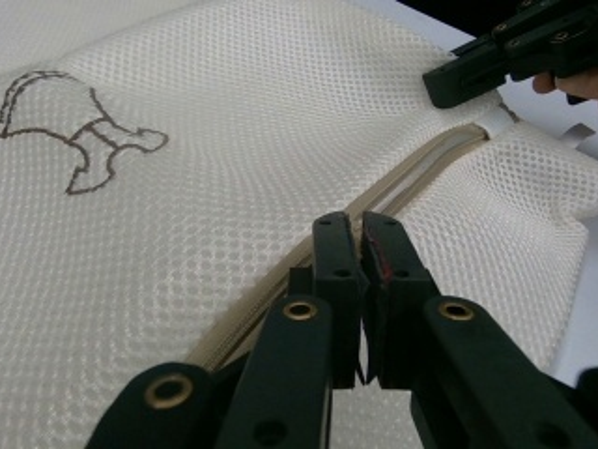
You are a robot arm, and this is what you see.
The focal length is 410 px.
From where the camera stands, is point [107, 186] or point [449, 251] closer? point [449, 251]
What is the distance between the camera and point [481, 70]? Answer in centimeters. 20.9 cm
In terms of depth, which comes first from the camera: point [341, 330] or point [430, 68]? point [341, 330]
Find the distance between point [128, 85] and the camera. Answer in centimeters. 22.5 cm
